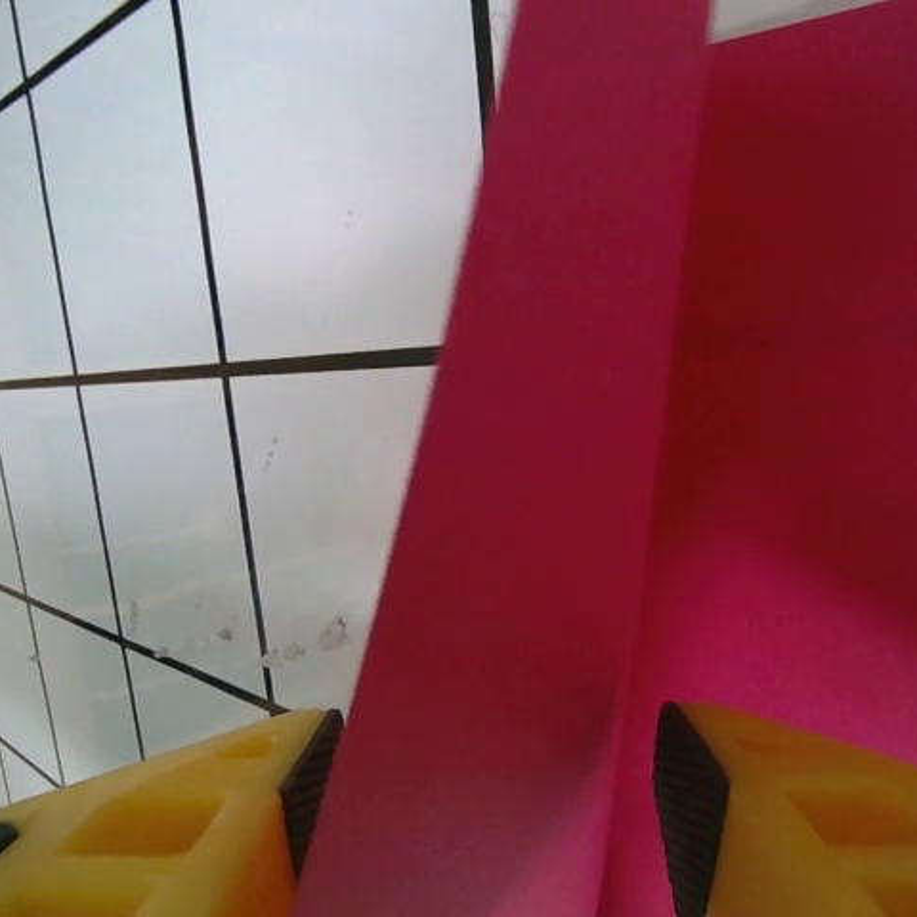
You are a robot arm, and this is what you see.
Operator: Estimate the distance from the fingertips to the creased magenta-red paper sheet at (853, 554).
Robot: 0.058 meters.
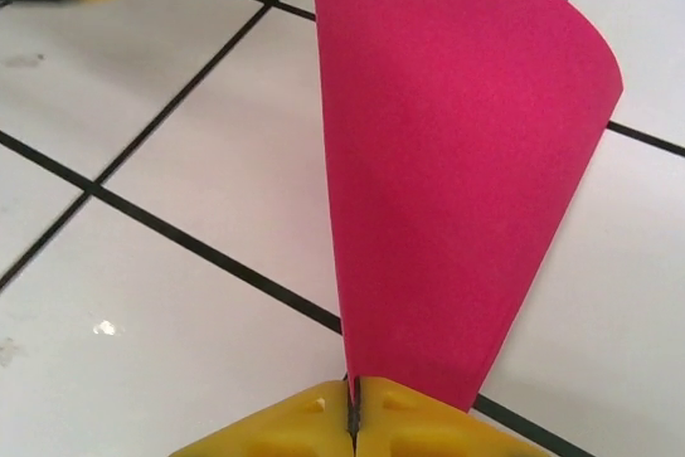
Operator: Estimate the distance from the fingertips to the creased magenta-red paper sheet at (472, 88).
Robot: 0.113 meters.
